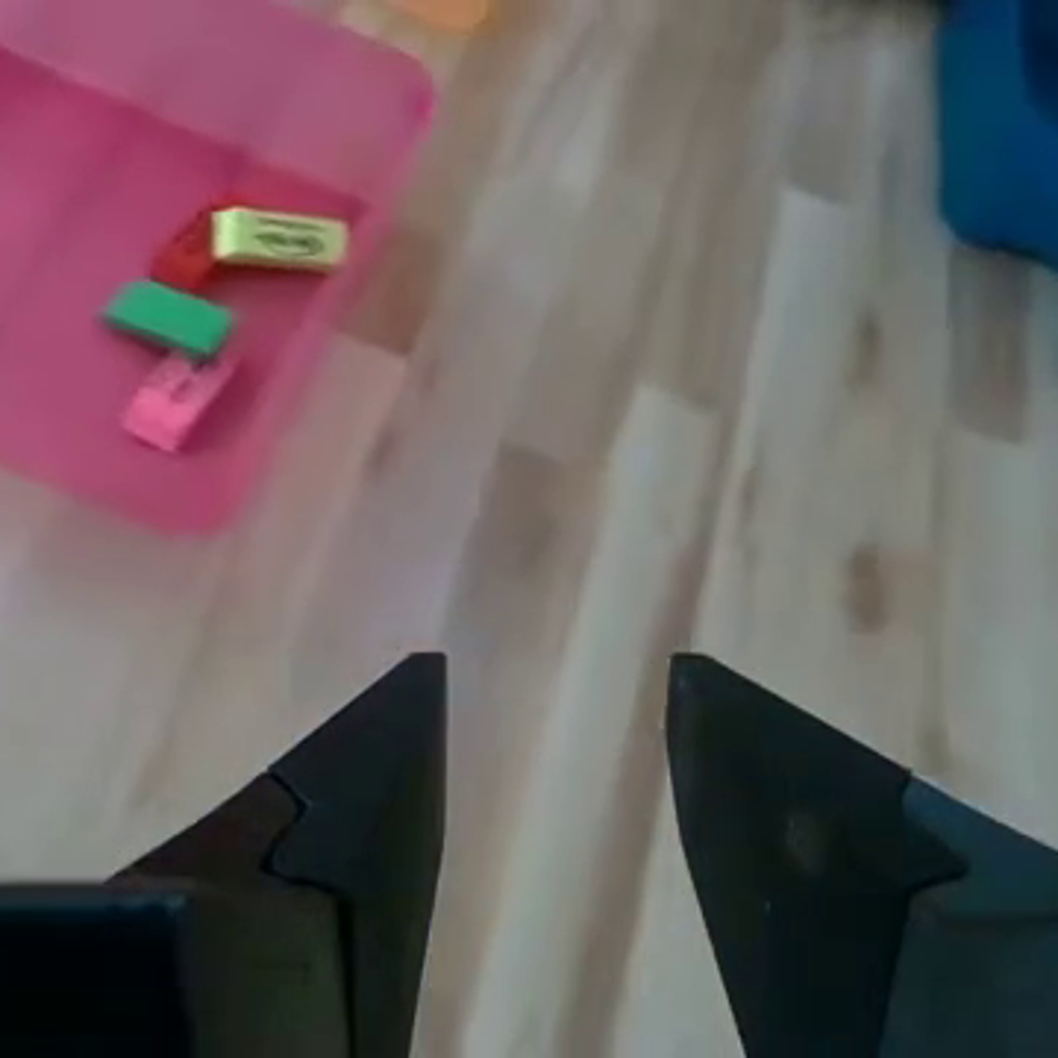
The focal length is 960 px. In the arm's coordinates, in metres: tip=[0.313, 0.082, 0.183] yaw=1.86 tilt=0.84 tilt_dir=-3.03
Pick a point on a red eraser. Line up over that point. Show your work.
Red eraser: pixel (174, 398)
Spot straight below the gripper: (393, 899)
Offset right in the image ≈ -0.087 m
Offset up in the image ≈ 0.166 m
Image right, in the arm's axes = (cos(yaw), sin(yaw)) = (cos(1.86), sin(1.86)) = (-0.285, 0.958)
Image up, in the arm's axes = (-sin(yaw), cos(yaw)) = (-0.958, -0.285)
Move = offset right · image right + offset up · image up = -0.087 · (-0.285, 0.958) + 0.166 · (-0.958, -0.285) = (-0.134, -0.131) m
Goal = tip + move = (0.313, 0.082) + (-0.134, -0.131) = (0.179, -0.049) m
Length of the move = √((-0.134)² + (-0.131)²) = 0.187 m
Lined up to begin with (within 0.02 m)? 0.187 ≥ 0.02, so no
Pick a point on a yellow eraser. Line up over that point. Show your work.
Yellow eraser: pixel (274, 239)
Spot straight below the gripper: (393, 899)
Offset right in the image ≈ -0.059 m
Offset up in the image ≈ 0.239 m
Image right, in the arm's axes = (cos(yaw), sin(yaw)) = (cos(1.86), sin(1.86)) = (-0.285, 0.958)
Image up, in the arm's axes = (-sin(yaw), cos(yaw)) = (-0.958, -0.285)
Move = offset right · image right + offset up · image up = -0.059 · (-0.285, 0.958) + 0.239 · (-0.958, -0.285) = (-0.212, -0.125) m
Goal = tip + move = (0.313, 0.082) + (-0.212, -0.125) = (0.101, -0.043) m
Length of the move = √((-0.212)² + (-0.125)²) = 0.246 m
Lined up to begin with (within 0.02 m)? 0.246 ≥ 0.02, so no
